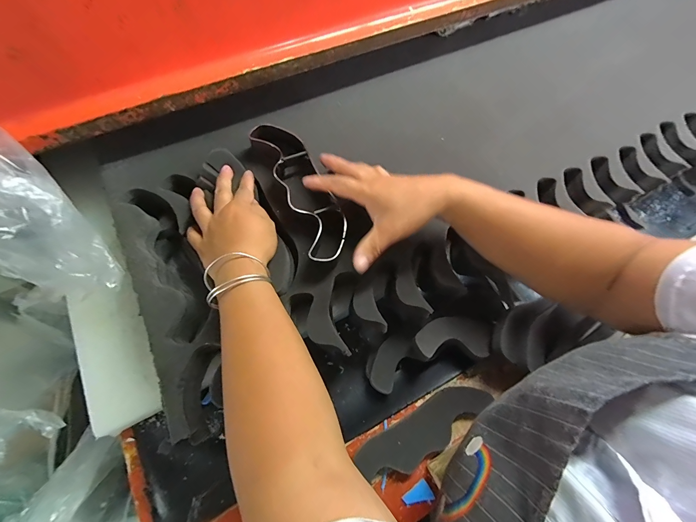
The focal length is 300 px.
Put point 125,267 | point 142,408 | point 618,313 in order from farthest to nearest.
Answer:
point 142,408 → point 125,267 → point 618,313

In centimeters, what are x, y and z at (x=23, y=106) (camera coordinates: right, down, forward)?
(-33.2, -15.8, 30.8)

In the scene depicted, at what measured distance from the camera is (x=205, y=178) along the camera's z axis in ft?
1.303

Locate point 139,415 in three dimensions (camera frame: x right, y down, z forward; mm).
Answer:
(-254, 189, 368)

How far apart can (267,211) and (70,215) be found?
7.64 inches

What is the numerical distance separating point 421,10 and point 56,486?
0.817m

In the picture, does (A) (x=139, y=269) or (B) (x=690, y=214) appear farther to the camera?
(B) (x=690, y=214)

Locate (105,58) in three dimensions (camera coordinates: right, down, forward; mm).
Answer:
(-253, -211, 314)

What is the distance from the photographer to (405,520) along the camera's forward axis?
0.333m

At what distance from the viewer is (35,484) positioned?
0.530 meters

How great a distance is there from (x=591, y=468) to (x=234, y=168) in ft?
1.470

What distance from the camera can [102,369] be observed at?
0.358 m

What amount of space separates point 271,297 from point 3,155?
272mm

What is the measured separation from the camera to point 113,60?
0.318m

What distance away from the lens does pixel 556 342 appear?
355mm

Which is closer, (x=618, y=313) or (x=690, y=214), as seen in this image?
(x=618, y=313)

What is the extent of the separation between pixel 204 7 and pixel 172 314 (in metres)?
0.332

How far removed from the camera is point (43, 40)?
28.7 cm

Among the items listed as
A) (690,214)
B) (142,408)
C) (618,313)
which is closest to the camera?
(618,313)

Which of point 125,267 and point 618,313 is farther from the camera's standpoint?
point 125,267

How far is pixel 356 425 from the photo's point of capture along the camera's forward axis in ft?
1.222

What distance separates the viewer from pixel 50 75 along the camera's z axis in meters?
0.304

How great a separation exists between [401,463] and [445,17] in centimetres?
65.4
